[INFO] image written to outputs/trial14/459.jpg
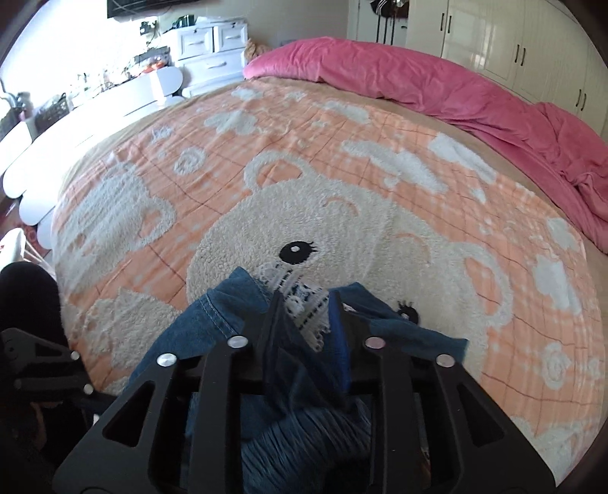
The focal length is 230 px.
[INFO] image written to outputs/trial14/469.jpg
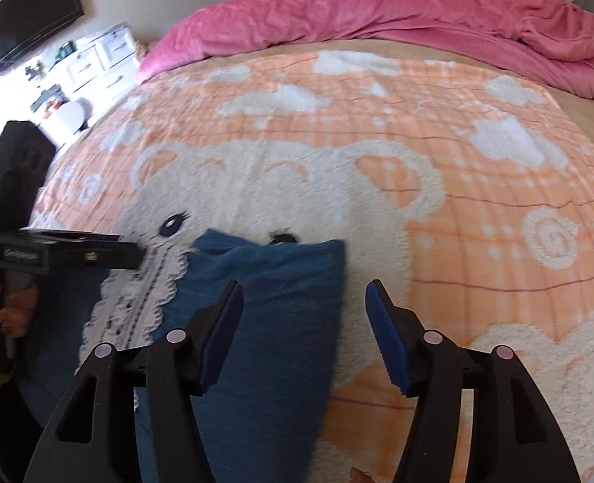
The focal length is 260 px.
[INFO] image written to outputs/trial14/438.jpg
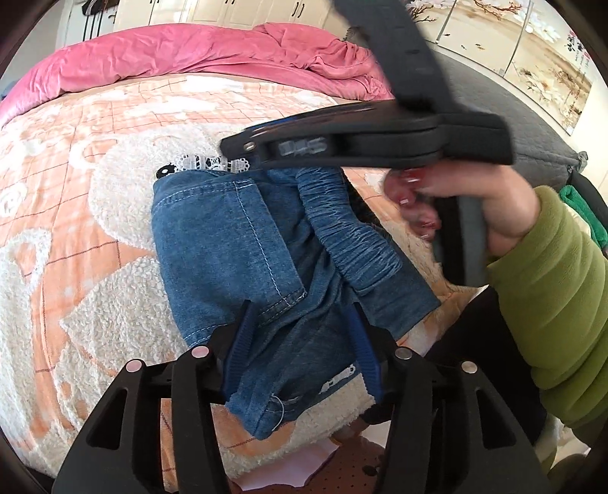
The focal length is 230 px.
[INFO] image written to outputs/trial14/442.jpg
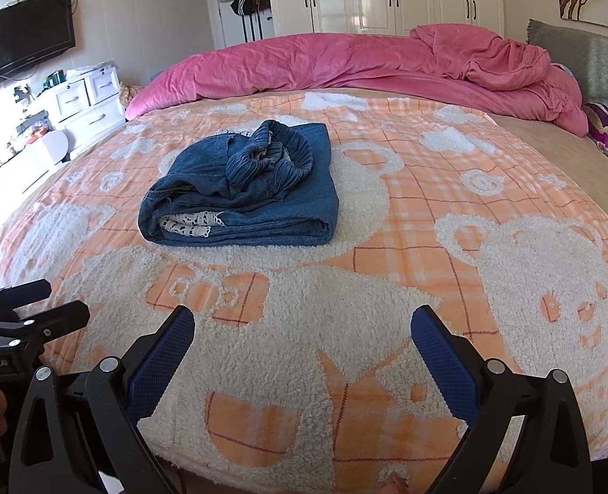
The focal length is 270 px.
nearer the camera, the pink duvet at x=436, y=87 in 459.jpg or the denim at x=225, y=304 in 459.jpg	the denim
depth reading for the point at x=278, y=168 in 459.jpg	29.8 centimeters
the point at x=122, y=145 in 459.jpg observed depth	36.0 centimeters
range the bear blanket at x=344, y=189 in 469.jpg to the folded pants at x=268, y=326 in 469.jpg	12.9 centimeters
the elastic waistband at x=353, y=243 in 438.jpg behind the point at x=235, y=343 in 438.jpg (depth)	6.3 centimeters
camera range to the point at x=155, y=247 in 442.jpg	23.5 centimeters
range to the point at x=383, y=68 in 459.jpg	53.1 centimeters
